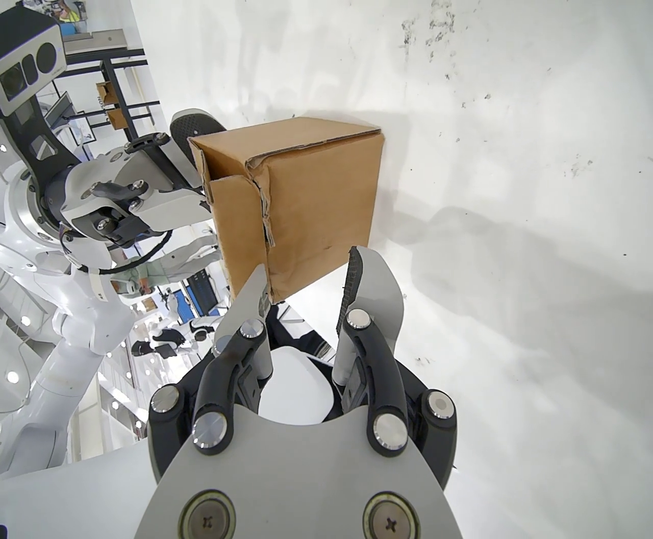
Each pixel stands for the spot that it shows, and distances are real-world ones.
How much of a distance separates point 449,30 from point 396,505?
15.0 cm

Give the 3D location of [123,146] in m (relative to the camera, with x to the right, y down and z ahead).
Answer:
(-0.139, -0.093, 0.183)

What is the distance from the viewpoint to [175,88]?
0.38 metres

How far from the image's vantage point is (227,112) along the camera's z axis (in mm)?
271

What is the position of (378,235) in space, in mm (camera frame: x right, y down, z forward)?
(48, -22, 166)

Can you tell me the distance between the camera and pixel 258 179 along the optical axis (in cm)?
10.3

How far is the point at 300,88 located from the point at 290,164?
0.10 m

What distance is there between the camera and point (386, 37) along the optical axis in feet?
0.34

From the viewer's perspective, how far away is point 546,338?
0.337 feet

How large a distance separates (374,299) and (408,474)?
53 millimetres

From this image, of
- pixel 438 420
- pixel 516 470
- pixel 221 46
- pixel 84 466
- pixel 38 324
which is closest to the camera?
pixel 438 420

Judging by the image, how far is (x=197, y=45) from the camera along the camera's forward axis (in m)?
0.26

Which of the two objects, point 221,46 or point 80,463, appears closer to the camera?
point 221,46

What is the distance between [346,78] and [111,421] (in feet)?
18.76

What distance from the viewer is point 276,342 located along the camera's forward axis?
125.2 cm

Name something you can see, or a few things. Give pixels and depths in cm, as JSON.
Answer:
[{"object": "carton", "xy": [321, 199], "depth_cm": 12.8}]

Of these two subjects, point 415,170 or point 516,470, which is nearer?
point 415,170

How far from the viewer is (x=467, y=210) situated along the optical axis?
0.11 meters
